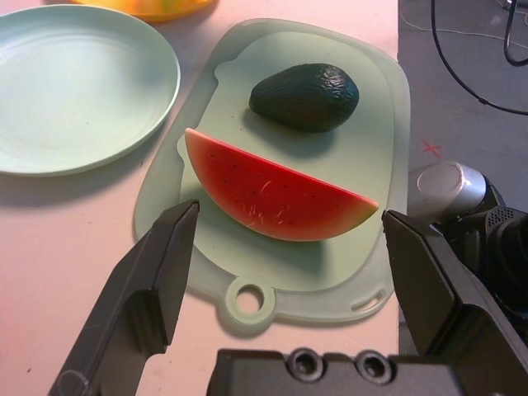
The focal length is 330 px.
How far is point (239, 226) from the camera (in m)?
0.229
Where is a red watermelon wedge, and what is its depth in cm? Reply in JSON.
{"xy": [286, 205], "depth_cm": 19.4}
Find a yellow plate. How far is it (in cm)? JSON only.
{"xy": [171, 12], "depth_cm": 34.9}
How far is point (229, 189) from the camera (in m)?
0.199
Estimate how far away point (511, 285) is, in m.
0.363
